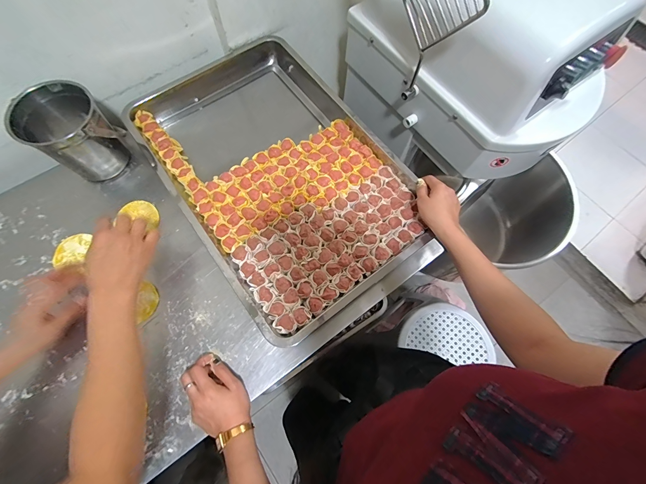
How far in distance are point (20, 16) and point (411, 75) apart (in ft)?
2.228

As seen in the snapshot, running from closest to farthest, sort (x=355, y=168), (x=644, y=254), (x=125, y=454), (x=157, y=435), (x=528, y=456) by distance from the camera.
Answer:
(x=528, y=456)
(x=125, y=454)
(x=157, y=435)
(x=355, y=168)
(x=644, y=254)

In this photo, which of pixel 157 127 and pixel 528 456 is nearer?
pixel 528 456

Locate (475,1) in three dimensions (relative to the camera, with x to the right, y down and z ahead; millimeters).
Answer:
(223, -354, 426)

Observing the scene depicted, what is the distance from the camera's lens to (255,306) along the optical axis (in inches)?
18.56

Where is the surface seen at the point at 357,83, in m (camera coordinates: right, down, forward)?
(0.096, -0.442, 0.807)

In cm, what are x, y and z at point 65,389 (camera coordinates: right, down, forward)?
(-40.9, 23.5, 46.1)

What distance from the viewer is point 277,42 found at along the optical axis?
657 mm

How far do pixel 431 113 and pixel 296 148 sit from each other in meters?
0.308

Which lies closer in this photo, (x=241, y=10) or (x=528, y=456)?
(x=528, y=456)

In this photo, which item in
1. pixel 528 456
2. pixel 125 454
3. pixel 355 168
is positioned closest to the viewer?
pixel 528 456

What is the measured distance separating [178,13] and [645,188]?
203.9 centimetres

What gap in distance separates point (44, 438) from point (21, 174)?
0.507m

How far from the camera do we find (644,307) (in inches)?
46.12

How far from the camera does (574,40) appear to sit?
65.7cm

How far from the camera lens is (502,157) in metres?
0.595

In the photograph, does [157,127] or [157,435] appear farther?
[157,127]

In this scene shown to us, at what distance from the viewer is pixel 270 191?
1.832 ft

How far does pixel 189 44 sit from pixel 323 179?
1.354 feet

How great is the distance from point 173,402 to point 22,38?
62.8cm

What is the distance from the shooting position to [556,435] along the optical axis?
0.559 ft

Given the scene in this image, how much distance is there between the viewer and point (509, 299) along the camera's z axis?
398mm

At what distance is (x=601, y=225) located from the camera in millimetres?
1318
